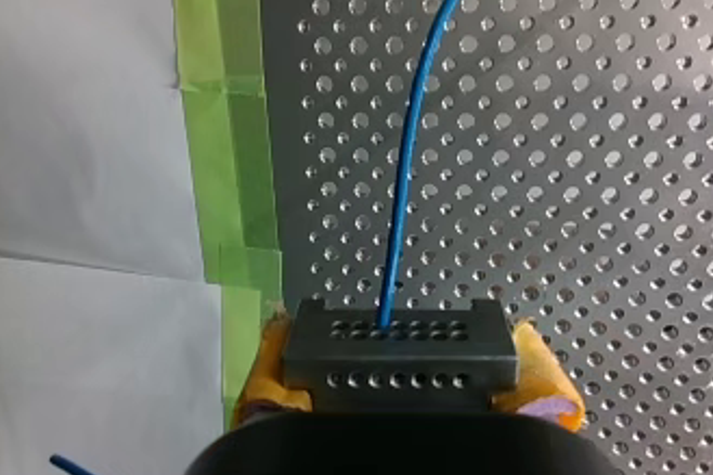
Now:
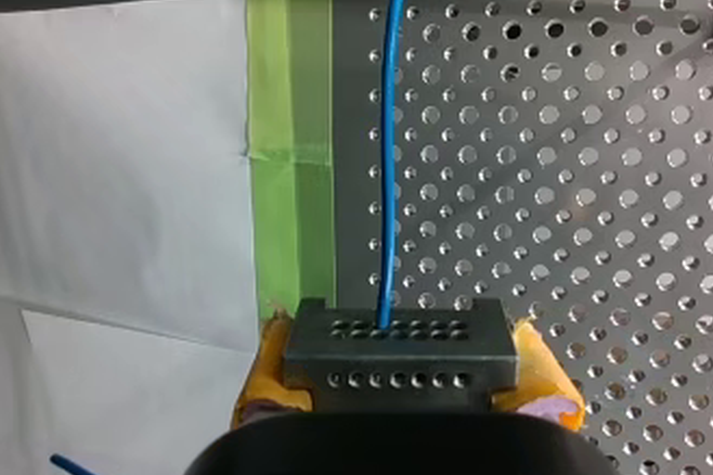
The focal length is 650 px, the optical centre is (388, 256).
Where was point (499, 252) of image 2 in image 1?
[426, 175]
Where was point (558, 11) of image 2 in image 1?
out of view
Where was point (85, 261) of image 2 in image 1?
[16, 200]
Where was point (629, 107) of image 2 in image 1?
[539, 36]
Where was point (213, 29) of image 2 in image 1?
out of view
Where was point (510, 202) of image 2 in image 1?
[435, 128]
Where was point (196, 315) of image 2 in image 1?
[137, 248]
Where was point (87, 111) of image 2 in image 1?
[6, 46]
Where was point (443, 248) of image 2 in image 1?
[375, 172]
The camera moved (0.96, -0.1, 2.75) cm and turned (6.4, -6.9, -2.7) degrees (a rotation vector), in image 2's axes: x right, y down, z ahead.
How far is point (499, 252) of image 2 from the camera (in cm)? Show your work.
Match in image 1: (426, 175)
Lens distortion: small
With the camera's turn undone = (426, 175) rotated by (-6.4, 6.9, 2.7) degrees = (507, 251)
Disparity in x = 507 - 499 = 8 px, too small to triangulate
Depth: about 34.3 cm
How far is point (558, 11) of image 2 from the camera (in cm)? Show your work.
Match in image 1: out of view, so can't triangulate
Depth: about 31.3 cm
